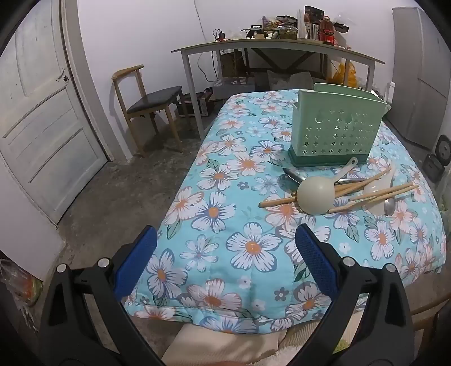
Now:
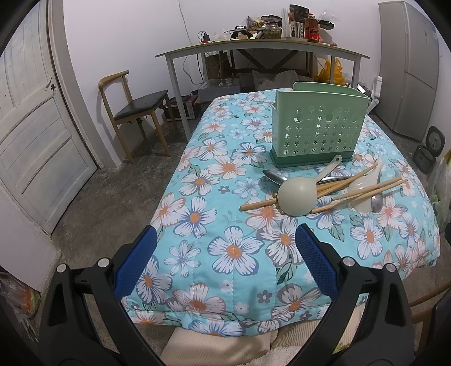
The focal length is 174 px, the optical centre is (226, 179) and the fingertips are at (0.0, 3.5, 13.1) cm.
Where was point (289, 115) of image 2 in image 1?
[310, 116]
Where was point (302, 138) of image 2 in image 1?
[321, 139]
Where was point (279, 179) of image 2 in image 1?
[298, 178]
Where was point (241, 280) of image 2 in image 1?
[259, 277]
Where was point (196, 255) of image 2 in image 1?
[214, 250]
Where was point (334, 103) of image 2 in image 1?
[353, 106]
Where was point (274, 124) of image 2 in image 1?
[294, 123]
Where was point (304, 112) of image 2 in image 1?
[325, 113]
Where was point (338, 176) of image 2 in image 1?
[354, 178]
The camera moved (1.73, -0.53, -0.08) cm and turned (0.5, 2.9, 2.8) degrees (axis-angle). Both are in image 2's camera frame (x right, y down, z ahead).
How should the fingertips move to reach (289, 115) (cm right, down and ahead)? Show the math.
Match in image 1: (310, 116)
Lens distortion: too large to triangulate
Estimated depth ≈ 23.9 cm
Right of the camera ≈ 9.5 cm
Down from the camera ≈ -9.6 cm
Offset = (right, down, depth) - fingertips = (9.5, -9.6, 23.9) - (0.0, 3.5, 13.1) = (9.5, -13.1, 10.8) cm
Between the fingers? no
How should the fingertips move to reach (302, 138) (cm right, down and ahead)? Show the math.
Match in image 1: (321, 139)
Lens distortion: too large to triangulate
Estimated depth ≈ 26.8 cm
Right of the camera ≈ 12.8 cm
Down from the camera ≈ -6.9 cm
Offset = (right, down, depth) - fingertips = (12.8, -6.9, 26.8) - (0.0, 3.5, 13.1) = (12.8, -10.4, 13.7) cm
Between the fingers? no
